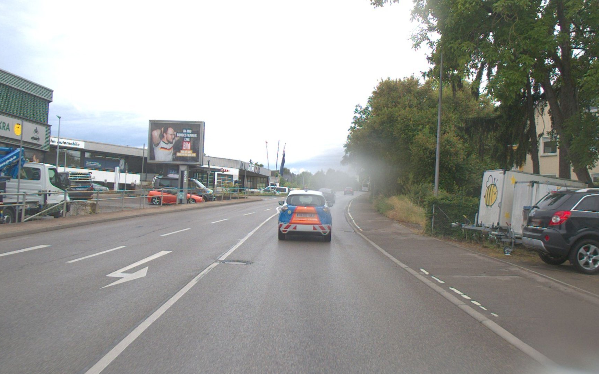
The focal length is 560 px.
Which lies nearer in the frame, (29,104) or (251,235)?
(251,235)

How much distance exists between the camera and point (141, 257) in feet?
38.9

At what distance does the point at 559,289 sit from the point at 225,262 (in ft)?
20.6

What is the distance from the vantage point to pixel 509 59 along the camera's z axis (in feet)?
67.5

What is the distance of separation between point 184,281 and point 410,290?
365cm

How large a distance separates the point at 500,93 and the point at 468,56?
63.1 inches

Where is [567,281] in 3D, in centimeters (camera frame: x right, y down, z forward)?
(475, 160, 985)

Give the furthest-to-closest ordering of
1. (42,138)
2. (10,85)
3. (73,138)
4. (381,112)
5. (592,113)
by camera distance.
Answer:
1. (73,138)
2. (381,112)
3. (42,138)
4. (10,85)
5. (592,113)

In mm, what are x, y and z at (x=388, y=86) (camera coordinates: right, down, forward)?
(7246, -7775, 45459)

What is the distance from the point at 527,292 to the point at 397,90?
37757 millimetres

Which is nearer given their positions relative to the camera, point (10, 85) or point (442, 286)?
point (442, 286)

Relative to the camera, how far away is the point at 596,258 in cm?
1182

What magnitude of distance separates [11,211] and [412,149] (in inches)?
1151

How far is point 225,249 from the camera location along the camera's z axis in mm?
14067

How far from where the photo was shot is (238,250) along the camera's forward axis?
45.3 feet

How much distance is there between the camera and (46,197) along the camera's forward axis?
21.0 m

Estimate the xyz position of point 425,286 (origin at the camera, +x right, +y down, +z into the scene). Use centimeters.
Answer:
(210, 157, 926)

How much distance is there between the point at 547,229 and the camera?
1185 cm

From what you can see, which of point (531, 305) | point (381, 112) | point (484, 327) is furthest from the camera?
point (381, 112)

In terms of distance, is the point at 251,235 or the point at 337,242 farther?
the point at 251,235

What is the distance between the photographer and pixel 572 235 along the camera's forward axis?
11.4m

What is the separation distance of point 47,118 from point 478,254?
2796 cm

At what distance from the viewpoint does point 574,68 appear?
25.1 metres
